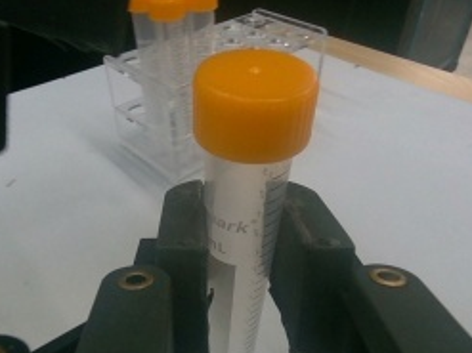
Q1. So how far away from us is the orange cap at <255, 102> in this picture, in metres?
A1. Close to 0.054 m.

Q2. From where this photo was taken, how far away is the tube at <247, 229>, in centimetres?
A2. Around 7.3 cm.

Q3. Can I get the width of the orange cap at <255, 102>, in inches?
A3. It's about 0.7 in across.

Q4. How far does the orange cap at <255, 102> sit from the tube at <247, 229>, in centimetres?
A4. roughly 2.6 cm

